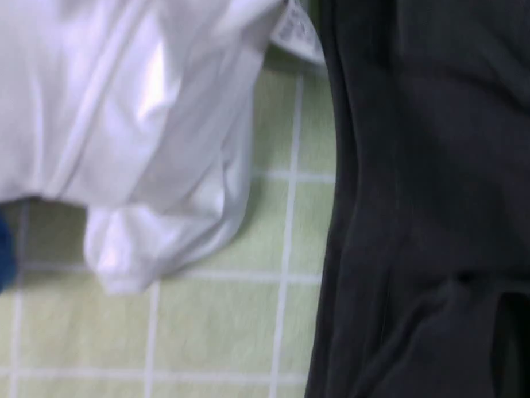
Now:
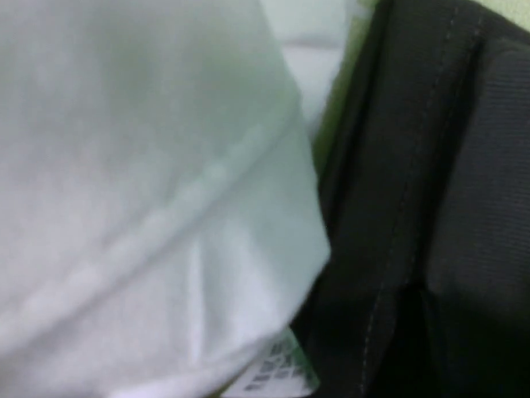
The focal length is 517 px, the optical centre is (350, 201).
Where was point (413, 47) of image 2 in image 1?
out of view
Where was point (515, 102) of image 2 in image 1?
out of view
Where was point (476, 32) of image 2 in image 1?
out of view
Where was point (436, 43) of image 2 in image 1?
out of view
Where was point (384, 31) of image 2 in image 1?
out of view
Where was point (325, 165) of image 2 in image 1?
out of view
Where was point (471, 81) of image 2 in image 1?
out of view
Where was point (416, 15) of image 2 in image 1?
out of view
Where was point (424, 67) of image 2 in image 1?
out of view
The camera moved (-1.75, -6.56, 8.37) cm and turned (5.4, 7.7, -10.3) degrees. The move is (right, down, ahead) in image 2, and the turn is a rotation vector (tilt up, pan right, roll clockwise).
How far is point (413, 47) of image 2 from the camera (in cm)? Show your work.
Same point in image 1: out of view, so can't triangulate
Estimated depth ~ 12.7 cm
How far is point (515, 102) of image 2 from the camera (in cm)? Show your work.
Same point in image 1: out of view, so can't triangulate
Estimated depth ~ 13.0 cm
